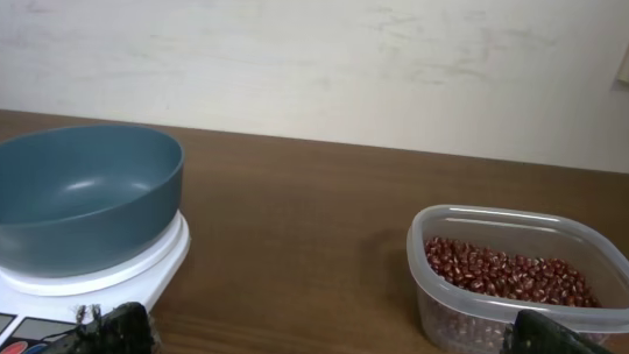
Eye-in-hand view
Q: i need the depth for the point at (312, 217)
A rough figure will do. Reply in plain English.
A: Relative to the camera, the point at (312, 217) sits at a depth of 44 centimetres.
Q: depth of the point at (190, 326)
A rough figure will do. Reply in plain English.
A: In this image, the depth of the point at (190, 326) is roughly 30 centimetres.
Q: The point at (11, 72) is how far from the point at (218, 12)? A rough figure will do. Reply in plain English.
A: The segment joining the point at (218, 12) and the point at (11, 72) has a length of 40 centimetres.
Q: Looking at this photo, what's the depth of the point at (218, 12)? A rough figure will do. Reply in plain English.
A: The point at (218, 12) lies at roughly 57 centimetres from the camera.
